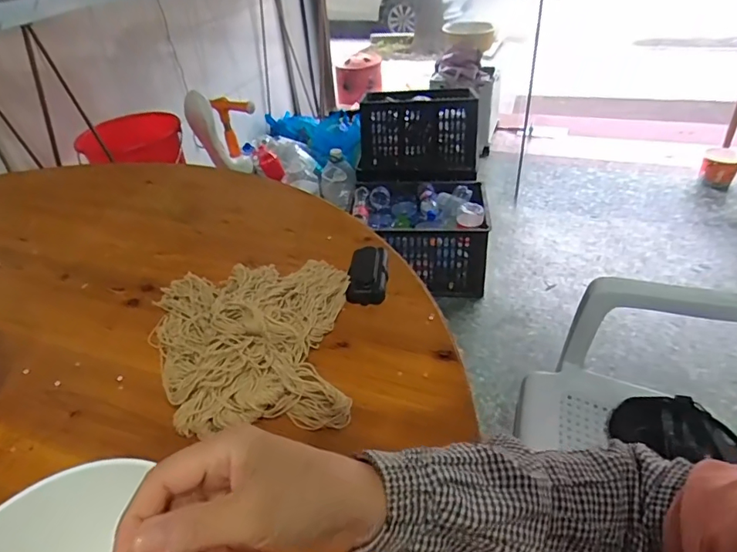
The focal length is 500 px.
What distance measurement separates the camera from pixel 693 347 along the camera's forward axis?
5.080ft

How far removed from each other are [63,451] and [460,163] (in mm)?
1675

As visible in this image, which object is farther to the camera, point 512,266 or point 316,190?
point 316,190

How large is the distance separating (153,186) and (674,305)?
94.1cm

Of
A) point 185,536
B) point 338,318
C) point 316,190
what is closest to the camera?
point 185,536

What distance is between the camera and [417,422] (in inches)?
19.80

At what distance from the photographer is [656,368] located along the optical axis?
1511mm

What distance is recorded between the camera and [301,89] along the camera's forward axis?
271.0cm

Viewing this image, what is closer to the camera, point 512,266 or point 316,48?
point 512,266

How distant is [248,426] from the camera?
270 mm

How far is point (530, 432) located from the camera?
0.908m

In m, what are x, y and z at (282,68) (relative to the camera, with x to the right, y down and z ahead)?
(-0.445, -1.072, 2.602)

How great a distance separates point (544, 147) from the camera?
269.0 centimetres

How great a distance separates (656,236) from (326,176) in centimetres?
135.9

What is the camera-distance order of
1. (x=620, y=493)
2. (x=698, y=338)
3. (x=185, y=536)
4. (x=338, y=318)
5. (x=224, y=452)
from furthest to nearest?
(x=698, y=338) > (x=338, y=318) > (x=620, y=493) > (x=224, y=452) > (x=185, y=536)

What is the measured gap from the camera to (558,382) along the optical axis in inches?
37.26

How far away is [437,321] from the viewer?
61.5 cm

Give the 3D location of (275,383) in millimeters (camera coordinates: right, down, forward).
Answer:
(-97, 112, 527)

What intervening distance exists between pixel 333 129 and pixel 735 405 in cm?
183.5

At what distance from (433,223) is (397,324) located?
114.4cm

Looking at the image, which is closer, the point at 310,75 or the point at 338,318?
the point at 338,318

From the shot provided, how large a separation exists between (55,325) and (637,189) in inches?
96.27

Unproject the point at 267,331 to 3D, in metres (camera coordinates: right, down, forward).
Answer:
(-0.110, 0.060, 0.550)
